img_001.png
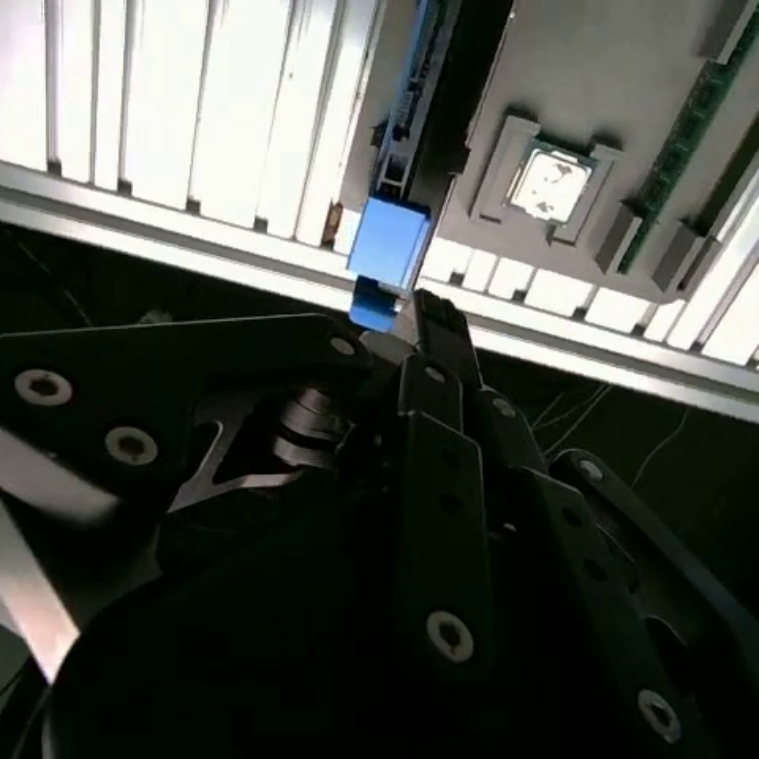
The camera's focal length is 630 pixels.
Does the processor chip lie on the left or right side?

right

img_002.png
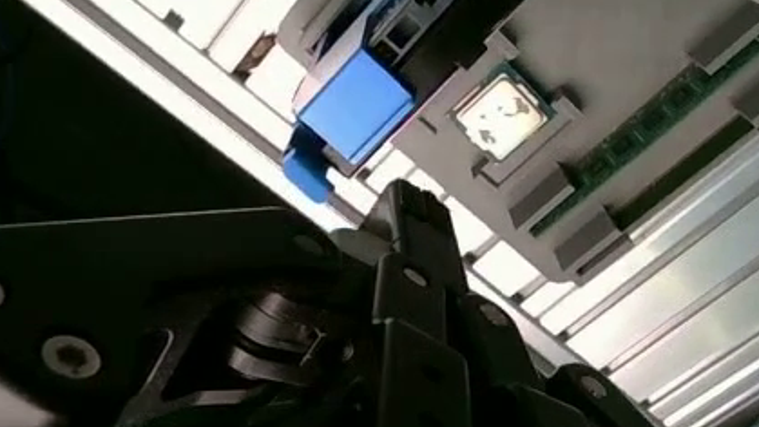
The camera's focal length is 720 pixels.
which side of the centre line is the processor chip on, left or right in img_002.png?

right

